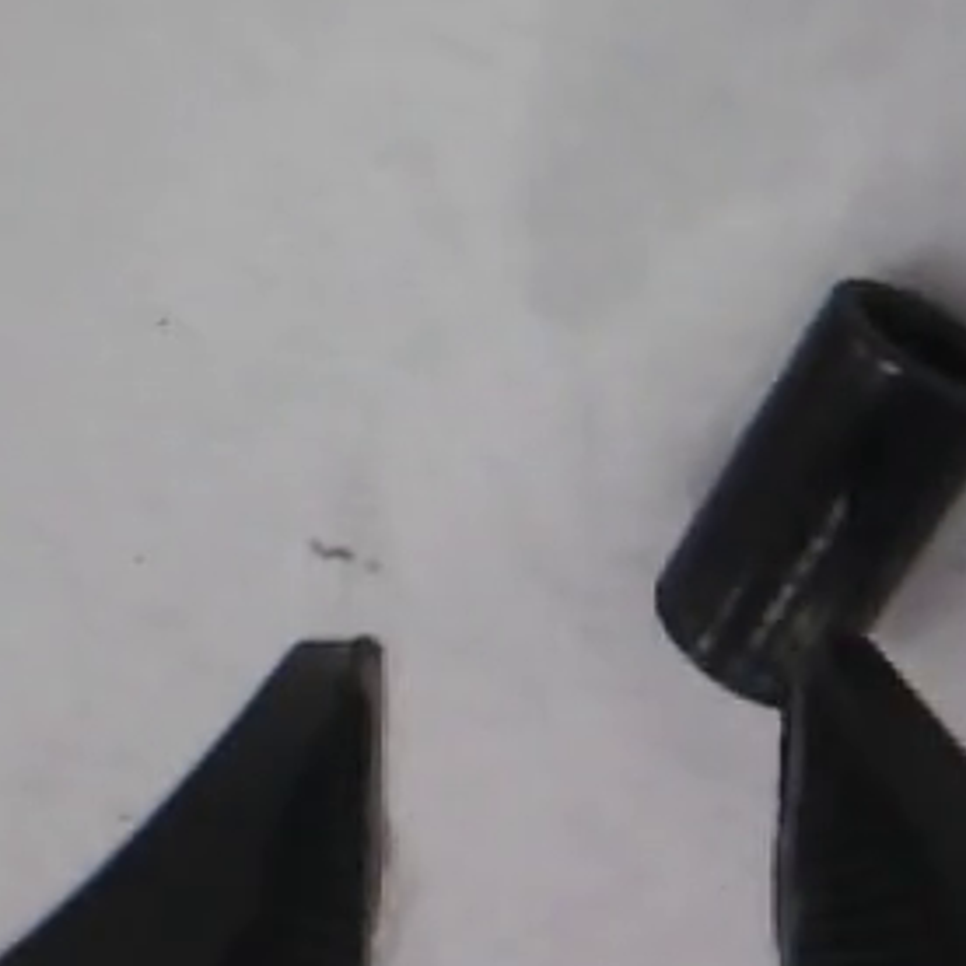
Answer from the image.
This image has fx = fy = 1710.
How long is the black sleeve at (845,491) from one end to the other? 37mm
Hey, how wide's the black sleeve at (845,491)? 18mm
What's the distance from my viewpoint to the black sleeve at (845,491)? 139mm
